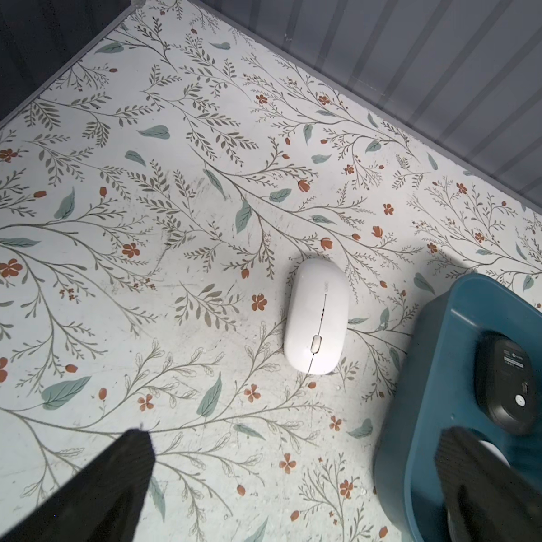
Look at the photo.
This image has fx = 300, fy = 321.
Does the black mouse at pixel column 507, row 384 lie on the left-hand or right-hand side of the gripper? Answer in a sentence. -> For alignment with the black mouse at pixel column 507, row 384, the direction of travel is right.
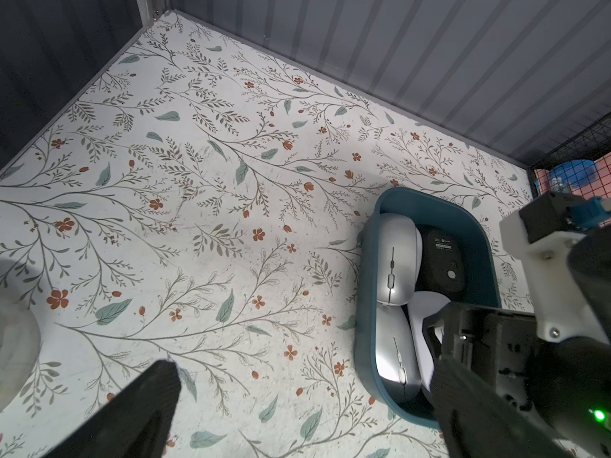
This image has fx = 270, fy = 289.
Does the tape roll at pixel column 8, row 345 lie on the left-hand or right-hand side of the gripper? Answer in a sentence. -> For alignment with the tape roll at pixel column 8, row 345, the direction of travel is left.
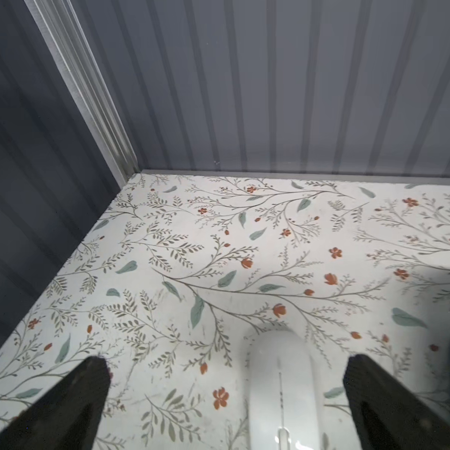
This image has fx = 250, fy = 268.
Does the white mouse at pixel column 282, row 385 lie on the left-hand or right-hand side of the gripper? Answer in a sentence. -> For alignment with the white mouse at pixel column 282, row 385, the direction of travel is right.
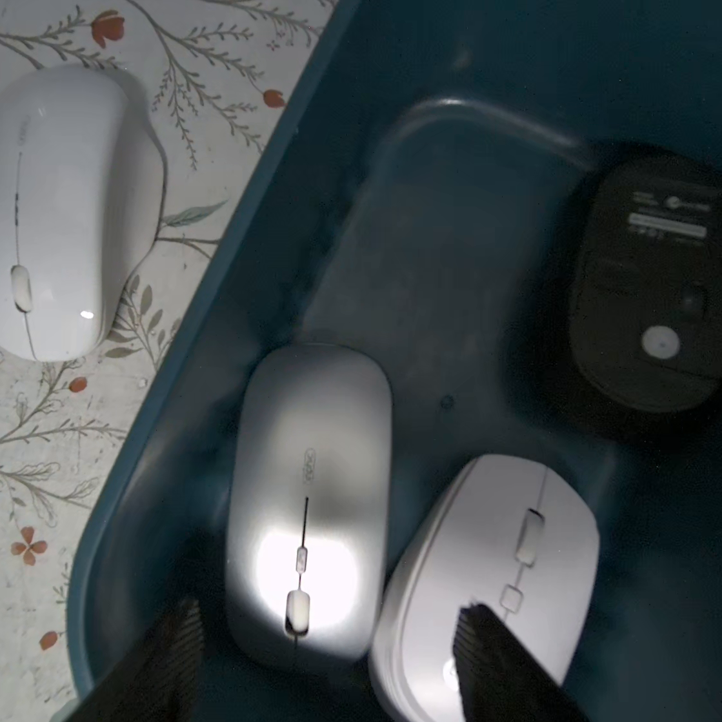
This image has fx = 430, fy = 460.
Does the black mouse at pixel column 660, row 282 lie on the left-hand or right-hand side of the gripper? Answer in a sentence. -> For alignment with the black mouse at pixel column 660, row 282, the direction of travel is right.
